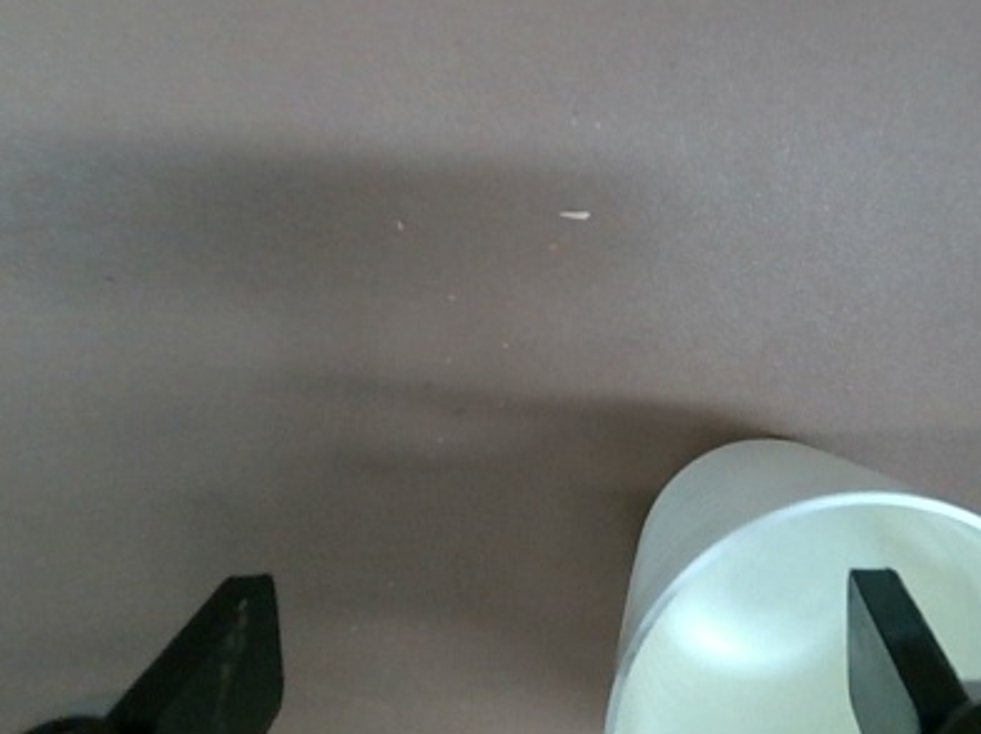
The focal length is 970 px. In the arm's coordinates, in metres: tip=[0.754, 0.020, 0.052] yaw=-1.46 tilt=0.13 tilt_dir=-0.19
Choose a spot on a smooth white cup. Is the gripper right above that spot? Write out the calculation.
Smooth white cup: at (733, 730)
Where the gripper would land: (567, 502)
Offset right in the image ≈ 0.034 m
Offset up in the image ≈ -0.044 m
Image right, in the arm's axes = (cos(yaw), sin(yaw)) = (cos(-1.46), sin(-1.46)) = (0.111, -0.994)
Image up, in the arm's axes = (-sin(yaw), cos(yaw)) = (0.994, 0.111)
Move = offset right · image right + offset up · image up = 0.034 · (0.111, -0.994) + (-0.044) · (0.994, 0.111) = (-0.040, -0.039) m
Target = tip + move = (0.754, 0.020) + (-0.040, -0.039) = (0.714, -0.019) m
Distance to move = √((-0.040)² + (-0.039)²) = 0.056 m
Lined up (within 0.02 m)? 0.056 ≥ 0.02, so no
